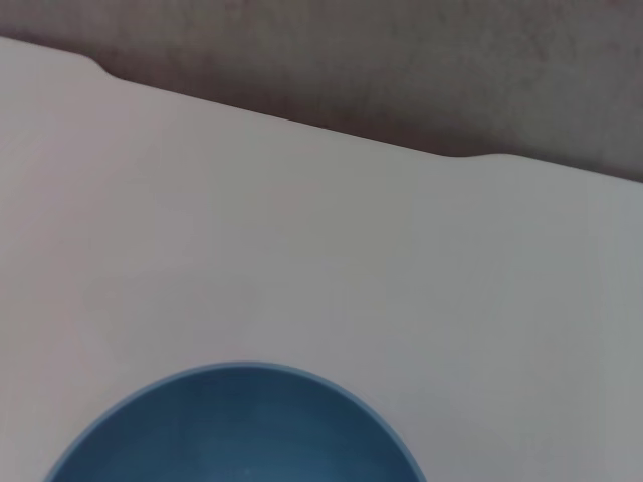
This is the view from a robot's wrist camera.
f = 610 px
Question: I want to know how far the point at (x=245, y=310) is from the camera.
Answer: 37.2 centimeters

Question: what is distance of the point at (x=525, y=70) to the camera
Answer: 47.5 centimeters

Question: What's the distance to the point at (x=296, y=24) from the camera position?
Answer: 50.8 centimeters

